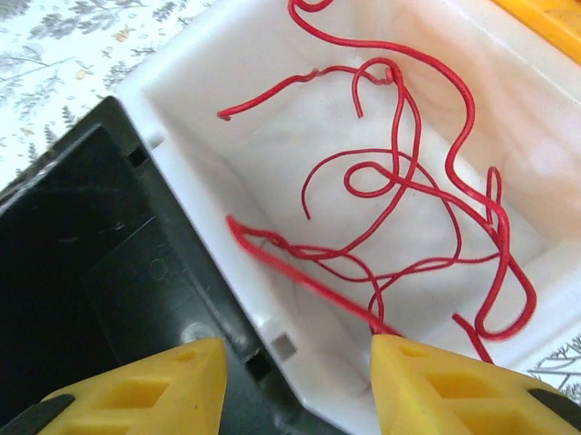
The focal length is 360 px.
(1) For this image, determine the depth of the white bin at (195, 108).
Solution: 16.6cm
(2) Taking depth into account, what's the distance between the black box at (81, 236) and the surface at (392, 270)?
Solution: 16.7cm
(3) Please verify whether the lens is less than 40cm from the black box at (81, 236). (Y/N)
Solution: Y
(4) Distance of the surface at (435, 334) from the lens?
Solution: 16.6cm
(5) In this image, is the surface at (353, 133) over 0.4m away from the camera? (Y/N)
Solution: N
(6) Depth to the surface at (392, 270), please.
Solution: 17.8cm
